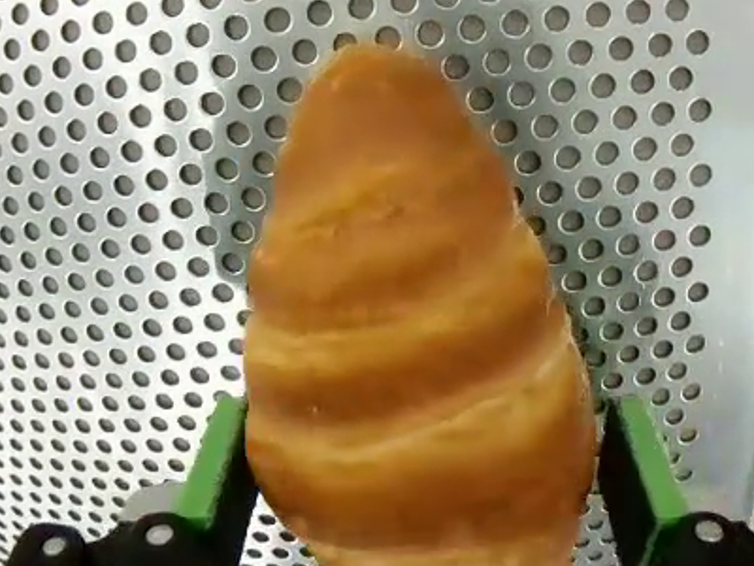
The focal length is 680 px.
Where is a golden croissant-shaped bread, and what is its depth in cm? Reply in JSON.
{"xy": [421, 423], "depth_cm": 10.1}
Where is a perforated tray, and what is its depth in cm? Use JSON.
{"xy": [74, 44], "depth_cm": 12.7}
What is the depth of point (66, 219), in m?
0.142
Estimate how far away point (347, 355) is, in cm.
10.4
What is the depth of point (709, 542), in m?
0.090
